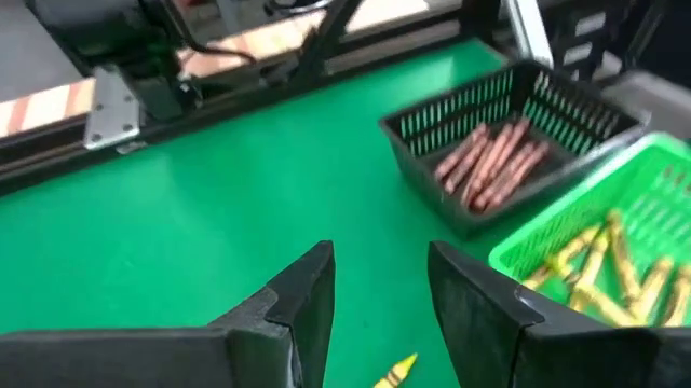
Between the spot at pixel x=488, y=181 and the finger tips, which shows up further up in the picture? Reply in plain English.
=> In the picture, the spot at pixel x=488, y=181 appears further up.
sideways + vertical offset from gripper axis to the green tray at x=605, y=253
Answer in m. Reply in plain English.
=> Aligning the claw with the green tray at x=605, y=253 in the gripper's frame takes 0.165 m to the right and 0.061 m down.
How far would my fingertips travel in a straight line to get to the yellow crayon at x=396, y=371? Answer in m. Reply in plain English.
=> Straight-line range from the fingertips to the yellow crayon at x=396, y=371: 0.133 m.
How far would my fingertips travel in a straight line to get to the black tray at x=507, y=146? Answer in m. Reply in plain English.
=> Straight-line range from the fingertips to the black tray at x=507, y=146: 0.234 m.
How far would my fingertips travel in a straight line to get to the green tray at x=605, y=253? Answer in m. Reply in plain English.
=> Straight-line range from the fingertips to the green tray at x=605, y=253: 0.209 m.
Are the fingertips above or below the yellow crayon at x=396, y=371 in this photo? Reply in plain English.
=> In the photo, the fingertips are above the yellow crayon at x=396, y=371.
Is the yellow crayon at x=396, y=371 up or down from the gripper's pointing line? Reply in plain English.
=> In the end effector's frame, the vertical direction toward the yellow crayon at x=396, y=371 is down.
